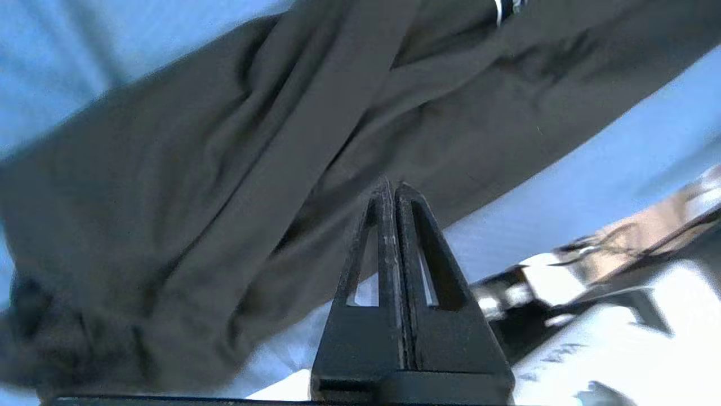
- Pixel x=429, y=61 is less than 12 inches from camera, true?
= Yes.
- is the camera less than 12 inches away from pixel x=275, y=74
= Yes.
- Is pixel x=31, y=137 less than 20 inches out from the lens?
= Yes.
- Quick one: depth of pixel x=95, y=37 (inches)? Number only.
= 8.2
